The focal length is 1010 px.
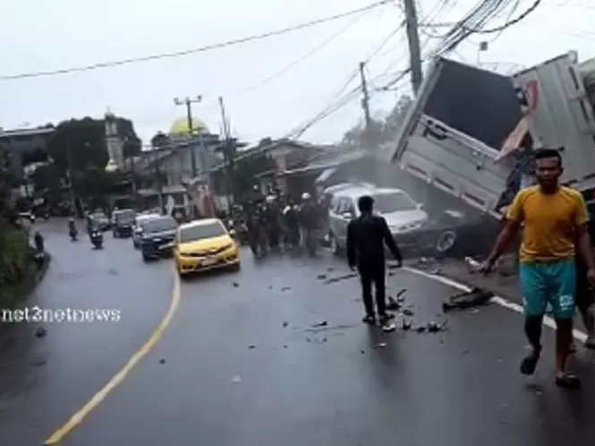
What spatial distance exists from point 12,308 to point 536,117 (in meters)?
13.4

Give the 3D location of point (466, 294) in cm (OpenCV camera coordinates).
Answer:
(221, 94, 1315)

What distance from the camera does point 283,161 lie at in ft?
238

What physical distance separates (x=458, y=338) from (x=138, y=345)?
4.71m

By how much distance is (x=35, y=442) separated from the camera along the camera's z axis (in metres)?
7.85

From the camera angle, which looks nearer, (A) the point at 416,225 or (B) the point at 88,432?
(B) the point at 88,432

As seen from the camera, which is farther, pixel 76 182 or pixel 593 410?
pixel 76 182

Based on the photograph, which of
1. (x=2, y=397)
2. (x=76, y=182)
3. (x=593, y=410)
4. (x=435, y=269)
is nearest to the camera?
(x=593, y=410)

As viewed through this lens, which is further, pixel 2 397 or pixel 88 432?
pixel 2 397

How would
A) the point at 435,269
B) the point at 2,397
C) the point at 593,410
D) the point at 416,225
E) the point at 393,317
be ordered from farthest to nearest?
the point at 416,225, the point at 435,269, the point at 393,317, the point at 2,397, the point at 593,410

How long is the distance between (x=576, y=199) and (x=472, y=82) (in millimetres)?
12207

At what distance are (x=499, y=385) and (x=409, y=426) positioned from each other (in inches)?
50.5

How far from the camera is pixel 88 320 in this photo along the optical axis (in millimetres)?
18424

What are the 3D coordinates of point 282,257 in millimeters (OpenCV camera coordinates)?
(-438, 991, 29044)

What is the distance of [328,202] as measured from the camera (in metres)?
30.7

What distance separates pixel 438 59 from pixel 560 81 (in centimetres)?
404

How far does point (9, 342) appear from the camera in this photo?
16.1m

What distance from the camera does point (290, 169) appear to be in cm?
6169

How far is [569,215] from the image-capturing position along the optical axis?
23.0 feet

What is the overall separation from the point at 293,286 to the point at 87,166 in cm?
6250

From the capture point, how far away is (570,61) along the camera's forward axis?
14.5 m

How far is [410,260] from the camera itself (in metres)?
21.7

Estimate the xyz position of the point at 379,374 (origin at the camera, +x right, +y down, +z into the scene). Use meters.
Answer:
(0.73, 1.35, 9.02)
